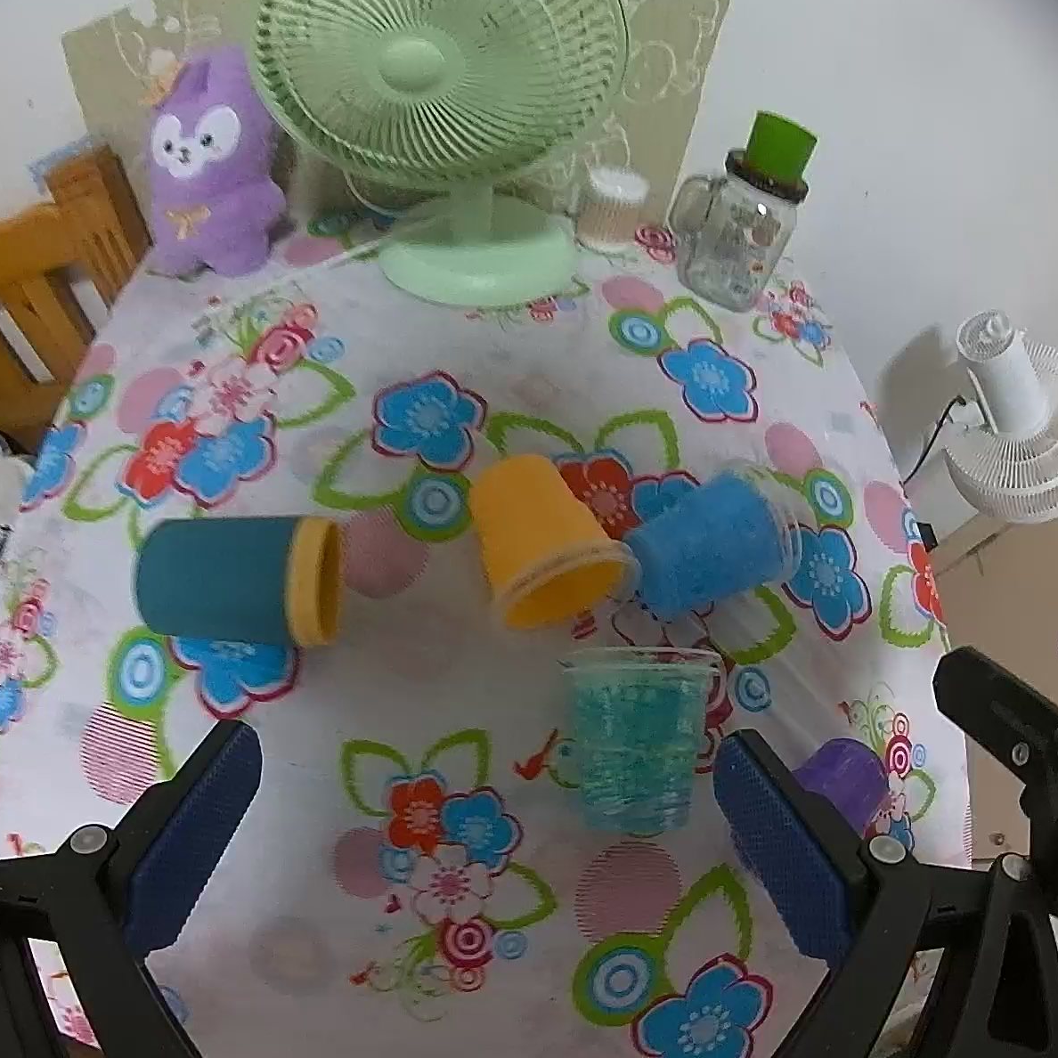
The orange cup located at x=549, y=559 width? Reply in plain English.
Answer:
Measured across, the orange cup located at x=549, y=559 comes to 0.059 m.
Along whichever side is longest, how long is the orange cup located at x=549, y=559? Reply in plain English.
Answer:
The span of the orange cup located at x=549, y=559 along its longest direction is 0.091 m.
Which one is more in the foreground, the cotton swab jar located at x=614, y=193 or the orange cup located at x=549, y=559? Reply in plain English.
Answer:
From the camera's viewpoint, the closer of the cotton swab jar located at x=614, y=193 and the orange cup located at x=549, y=559 is the orange cup.
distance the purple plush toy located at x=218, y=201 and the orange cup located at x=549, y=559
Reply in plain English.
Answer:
A straight line from the purple plush toy located at x=218, y=201 to the orange cup located at x=549, y=559 would be 0.414 m long.
